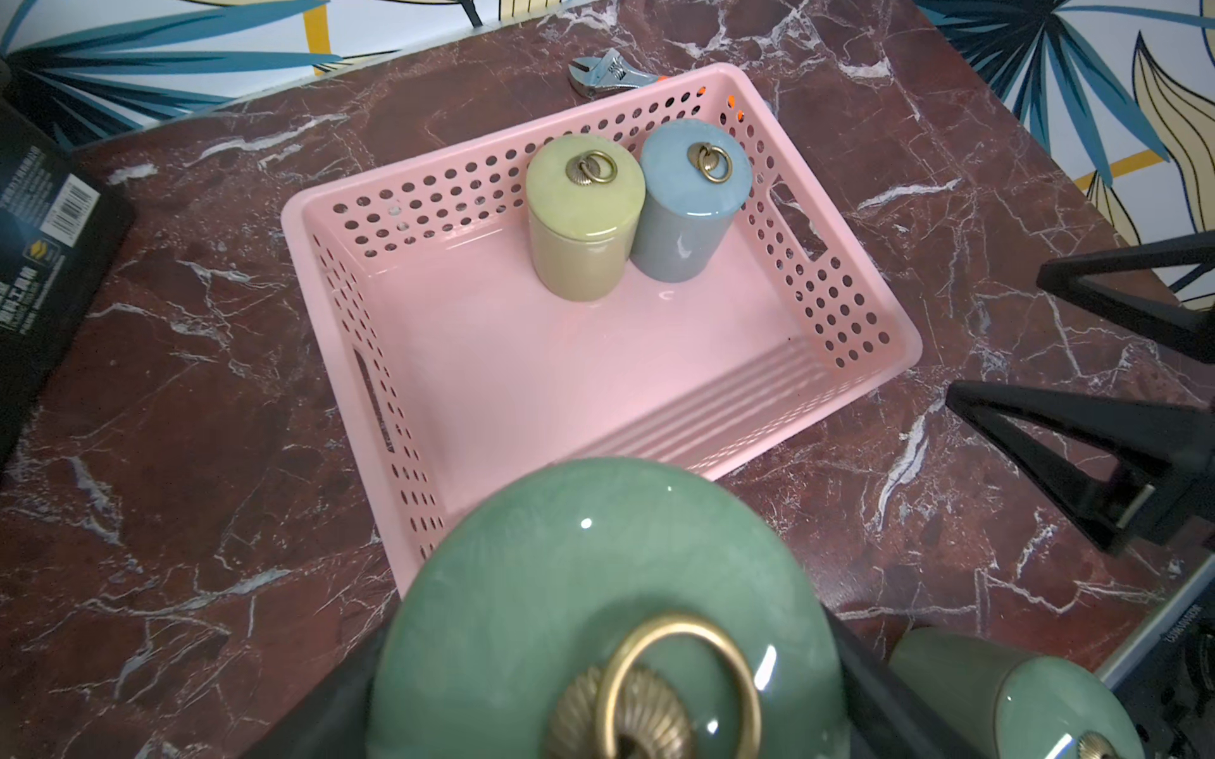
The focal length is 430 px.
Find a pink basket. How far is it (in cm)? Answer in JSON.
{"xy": [487, 381], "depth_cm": 32.3}
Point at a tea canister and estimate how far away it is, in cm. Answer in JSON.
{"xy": [584, 175], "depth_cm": 26.8}
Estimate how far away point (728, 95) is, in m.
0.340
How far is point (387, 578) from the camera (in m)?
0.281
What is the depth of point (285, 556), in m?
0.278
